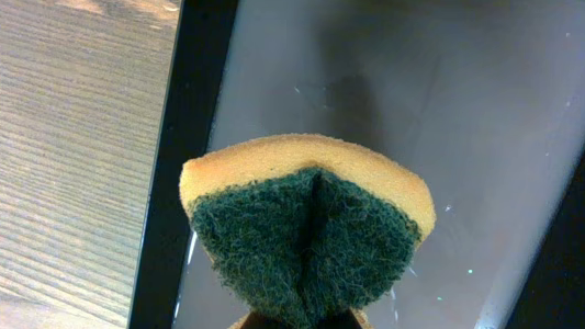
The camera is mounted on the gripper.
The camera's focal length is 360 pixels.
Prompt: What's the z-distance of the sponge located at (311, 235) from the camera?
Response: I'd estimate 7.8 cm.

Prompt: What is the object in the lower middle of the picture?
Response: A folded scouring sponge

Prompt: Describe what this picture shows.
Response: A folded yellow and green scouring sponge is held over a grey surface with a black border, with a wood-grain surface to the left.

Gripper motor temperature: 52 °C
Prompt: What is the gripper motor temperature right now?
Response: 52 °C

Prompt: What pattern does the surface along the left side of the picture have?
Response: It has a wood-grain pattern of fine streaks.

